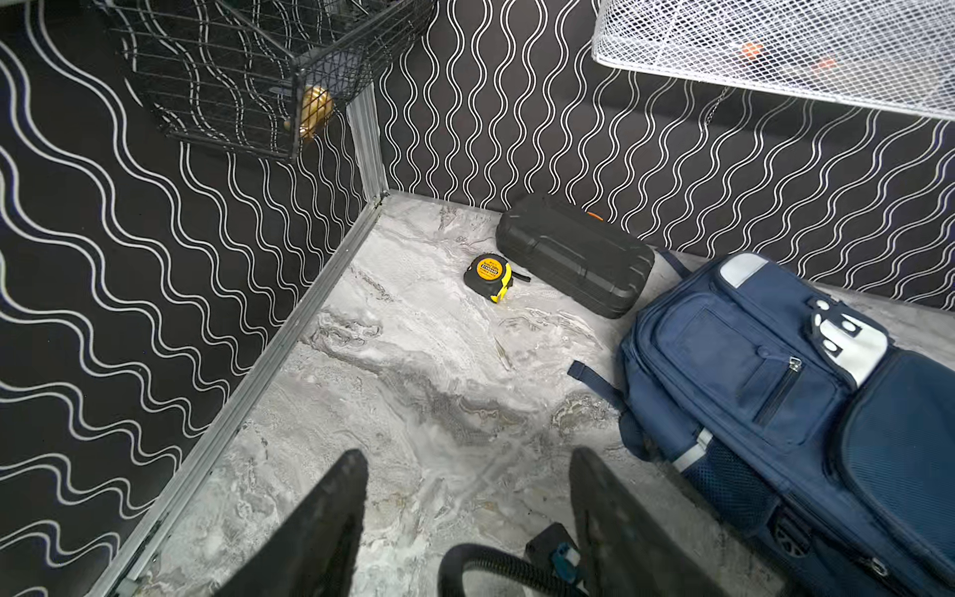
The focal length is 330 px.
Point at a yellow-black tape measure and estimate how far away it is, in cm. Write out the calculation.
Position in the image: (489, 276)
Endpoints: (482, 295), (508, 262)
Span in the image = √((508 - 482)² + (295 - 262)²) = 42 px
Actual span ≈ 7.1 cm
Depth = focal length · actual span / span in the image = 330 · 7.1 / 42 = 55.8 cm
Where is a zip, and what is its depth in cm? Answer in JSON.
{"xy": [787, 382], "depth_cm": 38.1}
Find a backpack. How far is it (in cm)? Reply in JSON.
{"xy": [801, 417], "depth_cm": 35.6}
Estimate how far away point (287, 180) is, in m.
0.47
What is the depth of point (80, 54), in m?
0.24
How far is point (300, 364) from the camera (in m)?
0.47
